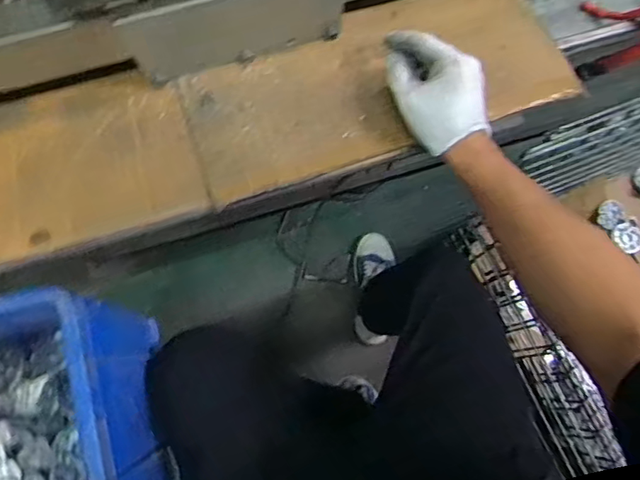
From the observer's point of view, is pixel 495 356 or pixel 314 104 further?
pixel 495 356

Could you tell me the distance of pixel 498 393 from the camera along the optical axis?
2.610 feet

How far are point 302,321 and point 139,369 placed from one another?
24.20 inches

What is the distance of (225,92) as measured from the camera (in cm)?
56.8

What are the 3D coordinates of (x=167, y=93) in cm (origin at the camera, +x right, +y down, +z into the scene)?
(-16.2, -15.5, 57.2)

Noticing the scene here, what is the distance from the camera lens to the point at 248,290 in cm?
131.6

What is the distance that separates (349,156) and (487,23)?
255 millimetres

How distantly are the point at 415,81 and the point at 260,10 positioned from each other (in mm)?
193

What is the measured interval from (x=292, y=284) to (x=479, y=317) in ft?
1.897

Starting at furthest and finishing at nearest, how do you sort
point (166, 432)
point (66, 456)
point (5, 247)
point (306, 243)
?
point (306, 243), point (166, 432), point (66, 456), point (5, 247)

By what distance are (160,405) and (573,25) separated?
747 mm

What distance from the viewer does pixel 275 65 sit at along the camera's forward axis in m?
0.583

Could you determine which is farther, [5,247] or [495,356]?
[495,356]

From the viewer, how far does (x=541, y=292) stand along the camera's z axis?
499 millimetres

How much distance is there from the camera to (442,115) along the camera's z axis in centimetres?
49.7

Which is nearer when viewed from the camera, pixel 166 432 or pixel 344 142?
pixel 344 142

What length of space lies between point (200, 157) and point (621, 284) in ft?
3.568

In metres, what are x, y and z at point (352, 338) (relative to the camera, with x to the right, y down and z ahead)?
(0.080, 0.242, 1.314)

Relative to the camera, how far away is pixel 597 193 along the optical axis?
1.179 metres

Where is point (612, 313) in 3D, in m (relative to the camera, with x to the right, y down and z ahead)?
(0.248, 0.063, 0.443)

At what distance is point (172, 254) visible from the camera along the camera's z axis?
1278 millimetres

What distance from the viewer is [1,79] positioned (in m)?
0.584

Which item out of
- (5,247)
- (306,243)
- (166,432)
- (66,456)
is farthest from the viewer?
(306,243)
